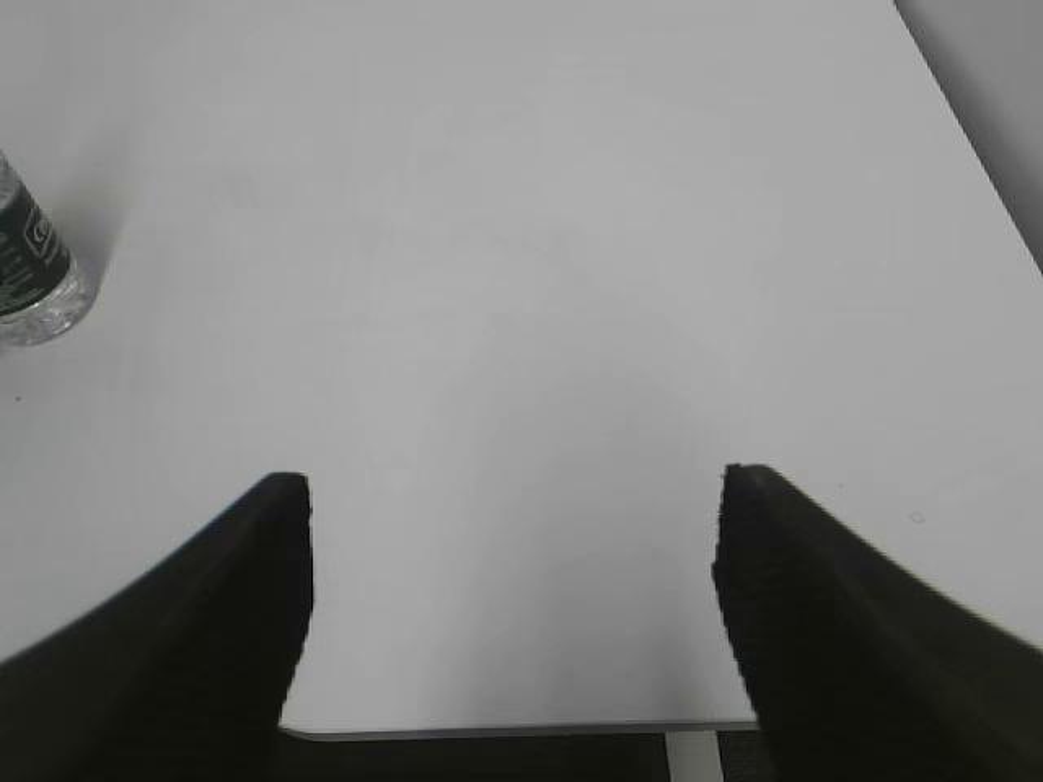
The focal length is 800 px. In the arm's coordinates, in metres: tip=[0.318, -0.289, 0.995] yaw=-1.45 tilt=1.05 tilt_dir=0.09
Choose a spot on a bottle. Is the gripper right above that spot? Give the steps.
Bottle: at (49, 294)
Spot straight below the gripper: (487, 775)
Error right in the picture: about -0.215 m
Error up in the picture: about 0.211 m
Picture right, in the arm's axes = (cos(yaw), sin(yaw)) = (cos(-1.45), sin(-1.45)) = (0.121, -0.993)
Picture up, in the arm's axes = (-sin(yaw), cos(yaw)) = (0.993, 0.121)
Move = error right * picture right + error up * picture up = -0.215 * (0.121, -0.993) + 0.211 * (0.993, 0.121) = (0.184, 0.239) m
New position = tip + move = (0.318, -0.289) + (0.184, 0.239) = (0.502, -0.050) m
Length of the move = sqrt(0.184^2 + 0.239^2) = 0.302 m
Lined up (within 0.02 m)? 0.302 >= 0.02, so no
